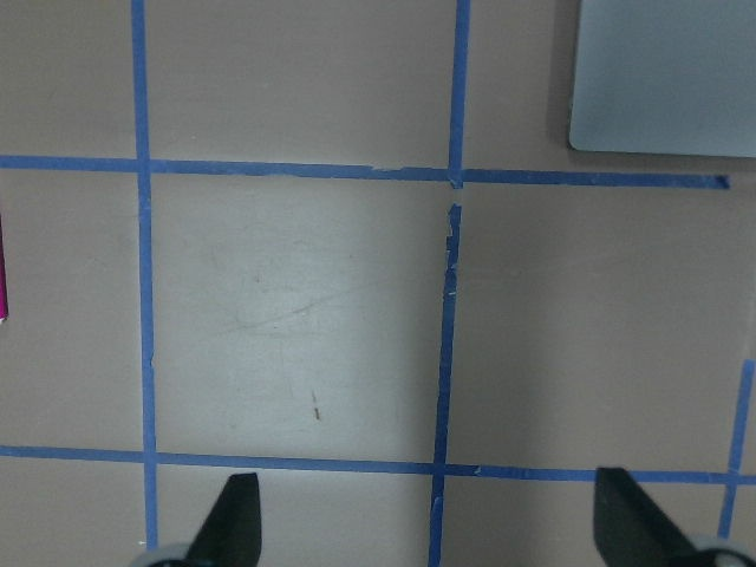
Input: Determine whether the pen located at (4, 266) is within 24 cm of the end-effector fingertips. True or false?
Output: false
